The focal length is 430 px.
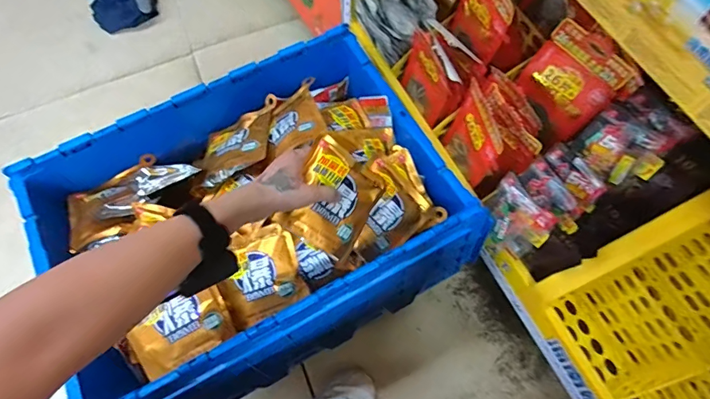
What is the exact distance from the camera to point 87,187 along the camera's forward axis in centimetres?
71.9

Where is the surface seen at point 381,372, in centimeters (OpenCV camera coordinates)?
(5.2, 34.4, 85.3)

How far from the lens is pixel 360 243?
2.070ft

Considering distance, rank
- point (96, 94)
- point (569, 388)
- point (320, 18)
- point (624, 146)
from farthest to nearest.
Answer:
point (96, 94)
point (320, 18)
point (569, 388)
point (624, 146)

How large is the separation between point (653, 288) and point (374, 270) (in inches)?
18.03

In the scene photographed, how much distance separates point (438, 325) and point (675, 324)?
404 millimetres

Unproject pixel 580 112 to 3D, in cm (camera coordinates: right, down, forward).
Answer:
(33.4, -12.9, 63.5)

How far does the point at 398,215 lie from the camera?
25.61 inches

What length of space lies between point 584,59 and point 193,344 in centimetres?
67.6

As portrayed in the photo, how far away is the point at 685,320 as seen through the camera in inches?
25.59

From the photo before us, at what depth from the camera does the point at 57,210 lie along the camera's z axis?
69.8 centimetres

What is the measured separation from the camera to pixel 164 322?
58.1cm

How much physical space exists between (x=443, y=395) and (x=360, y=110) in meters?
0.575

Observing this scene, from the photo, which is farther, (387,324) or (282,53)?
(387,324)

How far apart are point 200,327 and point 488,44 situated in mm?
613

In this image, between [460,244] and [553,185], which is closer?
[553,185]

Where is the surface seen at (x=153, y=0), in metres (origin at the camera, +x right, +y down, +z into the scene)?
(-0.601, -0.596, 1.281)

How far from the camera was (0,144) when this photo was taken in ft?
3.587

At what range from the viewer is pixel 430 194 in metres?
0.693

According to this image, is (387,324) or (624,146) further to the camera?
(387,324)

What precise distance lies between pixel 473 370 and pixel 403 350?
0.148 meters

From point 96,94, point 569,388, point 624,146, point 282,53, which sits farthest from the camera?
point 96,94

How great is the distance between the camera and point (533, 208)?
1.856 ft
